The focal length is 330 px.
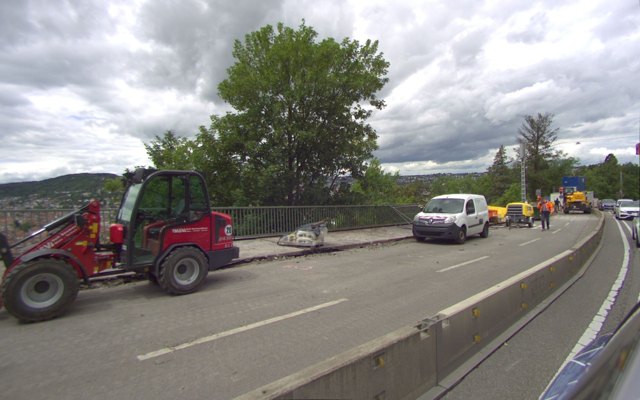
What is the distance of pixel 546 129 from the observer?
57.3 metres

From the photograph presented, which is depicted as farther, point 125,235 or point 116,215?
point 116,215

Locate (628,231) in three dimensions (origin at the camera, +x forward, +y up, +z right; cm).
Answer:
(1513, -155, 1431)

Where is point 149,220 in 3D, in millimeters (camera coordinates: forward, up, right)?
(5166, -359, -2596)

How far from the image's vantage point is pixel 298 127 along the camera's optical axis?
1457 centimetres

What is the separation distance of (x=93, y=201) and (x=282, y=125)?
8.45 metres

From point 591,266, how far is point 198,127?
1278 centimetres

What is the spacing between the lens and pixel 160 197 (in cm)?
620

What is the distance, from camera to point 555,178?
58.0 metres

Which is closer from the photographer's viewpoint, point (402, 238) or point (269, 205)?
point (402, 238)

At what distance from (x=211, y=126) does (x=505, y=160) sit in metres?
66.5

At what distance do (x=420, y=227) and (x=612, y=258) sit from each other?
526 centimetres

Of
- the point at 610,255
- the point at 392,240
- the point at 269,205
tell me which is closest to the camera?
the point at 610,255

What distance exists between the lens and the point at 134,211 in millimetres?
5054

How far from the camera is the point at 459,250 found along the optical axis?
10018 millimetres

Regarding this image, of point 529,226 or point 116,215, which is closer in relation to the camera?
point 116,215

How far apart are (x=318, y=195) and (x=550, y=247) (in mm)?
9832

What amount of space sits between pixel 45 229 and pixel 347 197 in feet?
45.1

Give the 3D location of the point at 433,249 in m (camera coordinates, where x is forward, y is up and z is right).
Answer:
(10.34, -1.59, 3.68)

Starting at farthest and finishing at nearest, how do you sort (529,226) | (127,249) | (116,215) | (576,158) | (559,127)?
(576,158) > (559,127) > (529,226) > (116,215) > (127,249)

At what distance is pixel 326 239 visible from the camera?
11.4 m

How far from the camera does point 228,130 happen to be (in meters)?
13.4

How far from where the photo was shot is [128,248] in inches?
199
